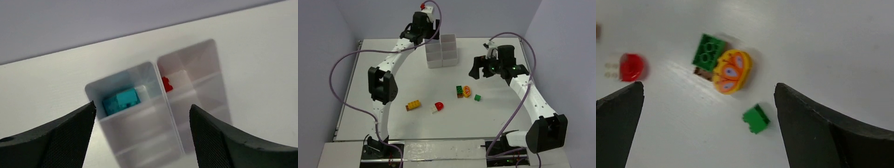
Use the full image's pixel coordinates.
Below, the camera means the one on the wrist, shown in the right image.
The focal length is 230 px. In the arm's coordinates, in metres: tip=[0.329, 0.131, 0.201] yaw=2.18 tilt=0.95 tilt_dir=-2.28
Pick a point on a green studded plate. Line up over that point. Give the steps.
Green studded plate: pixel (710, 51)
Spot straight below the gripper: (759, 75)
Error right in the image ≈ -0.061 m
Error up in the image ≈ 0.034 m
Image right, in the arm's axes = (cos(yaw), sin(yaw)) = (cos(2.18), sin(2.18)) = (-0.572, 0.820)
Image up, in the arm's axes = (-sin(yaw), cos(yaw)) = (-0.820, -0.572)
Move = error right × image right + error up × image up = -0.061 × (-0.572, 0.820) + 0.034 × (-0.820, -0.572) = (0.007, -0.069) m
Target = tip + move = (0.329, 0.131) + (0.007, -0.069) = (0.336, 0.062) m
Distance to move = √(0.007² + (-0.069)²) = 0.069 m
Lined up already (within 0.02 m)? 0.069 ≥ 0.02, so no
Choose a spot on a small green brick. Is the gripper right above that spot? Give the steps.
Small green brick: pixel (756, 118)
Spot straight below the gripper: (759, 75)
Error right in the image ≈ 0.002 m
Error up in the image ≈ -0.054 m
Image right, in the arm's axes = (cos(yaw), sin(yaw)) = (cos(2.18), sin(2.18)) = (-0.572, 0.820)
Image up, in the arm's axes = (-sin(yaw), cos(yaw)) = (-0.820, -0.572)
Move = error right × image right + error up × image up = 0.002 × (-0.572, 0.820) + (-0.054) × (-0.820, -0.572) = (0.043, 0.033) m
Target = tip + move = (0.329, 0.131) + (0.043, 0.033) = (0.372, 0.164) m
Distance to move = √(0.043² + 0.033²) = 0.054 m
Lined up (within 0.02 m)? 0.054 ≥ 0.02, so no
